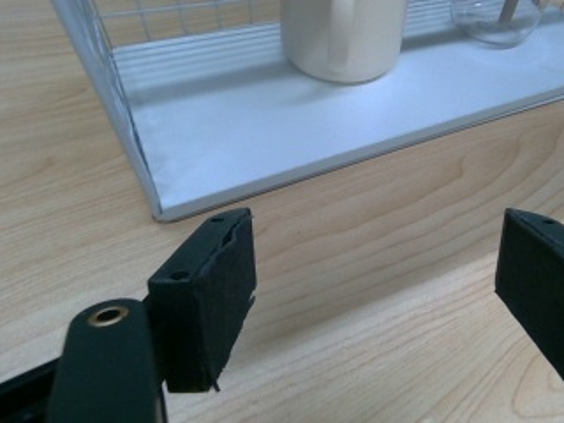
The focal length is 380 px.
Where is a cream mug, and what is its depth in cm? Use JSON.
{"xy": [342, 34], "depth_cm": 19.9}
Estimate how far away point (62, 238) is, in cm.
18.7
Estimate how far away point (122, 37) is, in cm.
29.7
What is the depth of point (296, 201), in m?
0.216
